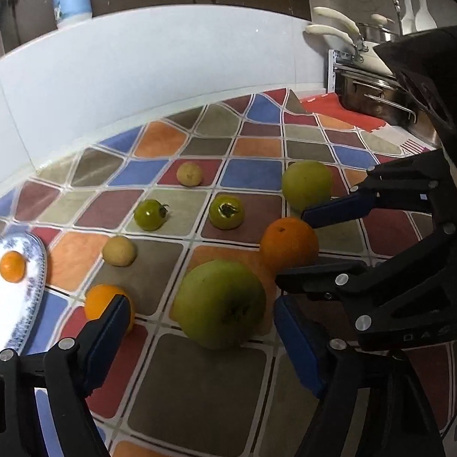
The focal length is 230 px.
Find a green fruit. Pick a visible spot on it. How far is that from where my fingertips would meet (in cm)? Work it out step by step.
Where the fingertips would meet: pixel (201, 297), depth ≈ 13.1 cm
Green fruit: pixel (219, 304), depth ≈ 10.3 cm
Ahead = object depth − fingertip depth = 10.3 − 13.1 = -2.8 cm
Right of the fingertips ≈ 0.9 cm
Down from the fingertips ≈ -0.4 cm
Straight-line distance = √(ahead² + right² + down²) = √((-2.8)² + 0.9² + (-0.4)²) = 3.0 cm
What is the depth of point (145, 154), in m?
0.327
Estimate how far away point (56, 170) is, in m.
0.282
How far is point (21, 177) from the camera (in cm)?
27.1
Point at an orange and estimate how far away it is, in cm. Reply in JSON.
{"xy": [288, 244], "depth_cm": 13.6}
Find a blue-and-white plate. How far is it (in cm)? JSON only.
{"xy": [15, 311], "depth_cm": 15.0}
